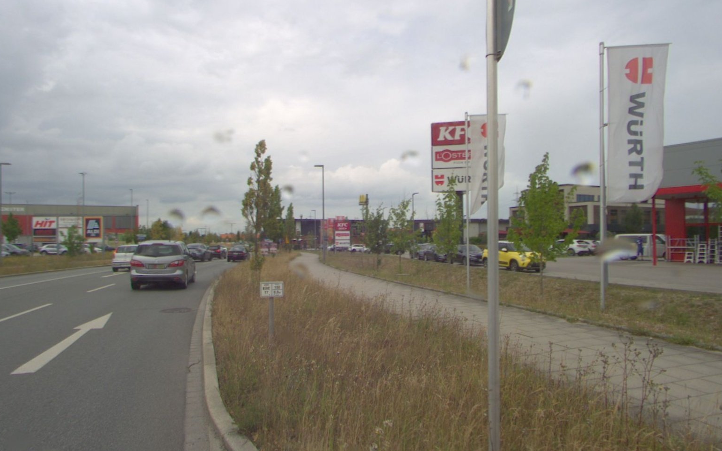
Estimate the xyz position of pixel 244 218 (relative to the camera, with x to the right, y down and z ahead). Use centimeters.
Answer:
(-497, -30, 1914)

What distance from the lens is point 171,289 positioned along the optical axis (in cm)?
1424

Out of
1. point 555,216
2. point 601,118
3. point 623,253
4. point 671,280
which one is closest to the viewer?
point 601,118

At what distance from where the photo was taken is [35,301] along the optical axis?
11.1 meters

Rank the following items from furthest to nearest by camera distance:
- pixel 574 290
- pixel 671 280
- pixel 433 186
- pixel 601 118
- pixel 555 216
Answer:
pixel 433 186 → pixel 671 280 → pixel 574 290 → pixel 555 216 → pixel 601 118

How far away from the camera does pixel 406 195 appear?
1175 inches

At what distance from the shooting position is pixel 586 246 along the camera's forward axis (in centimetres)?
4874

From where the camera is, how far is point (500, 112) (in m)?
2.62

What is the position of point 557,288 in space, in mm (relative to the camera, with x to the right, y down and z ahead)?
(7954, 2472, 19217)

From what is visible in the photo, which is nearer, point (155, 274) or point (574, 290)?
point (155, 274)

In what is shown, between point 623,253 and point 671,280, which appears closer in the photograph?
point 671,280

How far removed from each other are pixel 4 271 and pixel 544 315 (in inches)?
1030

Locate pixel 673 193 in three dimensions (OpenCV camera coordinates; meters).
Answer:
(17.51, -1.71, 26.98)

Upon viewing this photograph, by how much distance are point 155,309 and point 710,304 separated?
1500 cm

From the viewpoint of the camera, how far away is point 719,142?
25.8 metres

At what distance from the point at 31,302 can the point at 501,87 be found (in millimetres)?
12300

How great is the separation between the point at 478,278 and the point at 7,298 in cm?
2106

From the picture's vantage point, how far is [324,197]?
115 feet

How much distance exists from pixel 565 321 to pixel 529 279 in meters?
14.9

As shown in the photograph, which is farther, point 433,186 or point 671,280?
point 433,186

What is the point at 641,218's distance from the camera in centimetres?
5815

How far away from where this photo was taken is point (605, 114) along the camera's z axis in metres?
12.4

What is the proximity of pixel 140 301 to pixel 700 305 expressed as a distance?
15558mm
